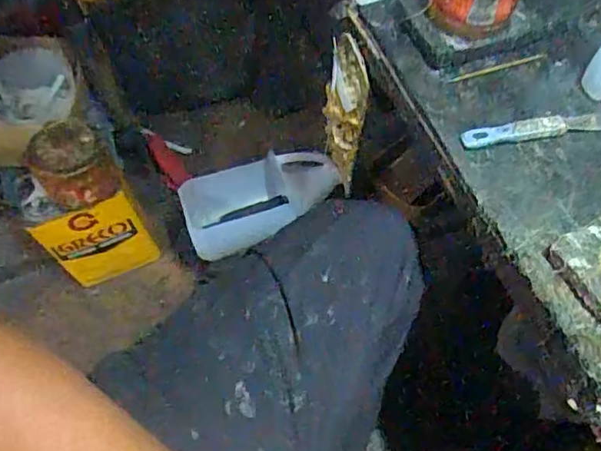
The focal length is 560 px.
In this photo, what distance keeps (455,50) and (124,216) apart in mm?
626

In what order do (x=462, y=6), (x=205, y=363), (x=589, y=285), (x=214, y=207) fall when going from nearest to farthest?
(x=589, y=285) < (x=205, y=363) < (x=462, y=6) < (x=214, y=207)

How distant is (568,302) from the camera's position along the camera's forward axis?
382 mm

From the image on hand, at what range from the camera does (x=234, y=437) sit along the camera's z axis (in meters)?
0.425

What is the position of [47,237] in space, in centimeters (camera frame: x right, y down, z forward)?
(-41.5, 1.9, 95.7)

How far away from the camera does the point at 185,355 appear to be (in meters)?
0.439

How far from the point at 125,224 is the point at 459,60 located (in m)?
0.658

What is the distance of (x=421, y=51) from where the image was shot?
0.509 metres

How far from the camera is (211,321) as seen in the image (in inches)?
18.03

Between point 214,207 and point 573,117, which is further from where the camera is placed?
point 214,207

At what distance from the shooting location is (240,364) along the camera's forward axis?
1.437 feet

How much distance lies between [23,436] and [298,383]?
204mm

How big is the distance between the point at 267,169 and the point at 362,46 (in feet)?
1.325

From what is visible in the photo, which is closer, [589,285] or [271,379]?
[589,285]

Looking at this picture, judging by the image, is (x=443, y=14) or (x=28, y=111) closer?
(x=443, y=14)

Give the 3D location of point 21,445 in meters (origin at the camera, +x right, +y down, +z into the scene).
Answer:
(-0.141, 0.112, 0.295)

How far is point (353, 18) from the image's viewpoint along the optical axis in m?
0.586

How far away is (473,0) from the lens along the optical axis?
46.9 cm

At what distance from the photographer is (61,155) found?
0.862 m

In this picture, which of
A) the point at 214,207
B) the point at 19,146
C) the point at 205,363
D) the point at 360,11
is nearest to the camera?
the point at 205,363

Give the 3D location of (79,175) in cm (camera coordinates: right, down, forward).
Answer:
(-32.8, -7.4, 86.3)

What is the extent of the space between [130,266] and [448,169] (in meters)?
0.760

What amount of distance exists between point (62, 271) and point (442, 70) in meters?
0.834
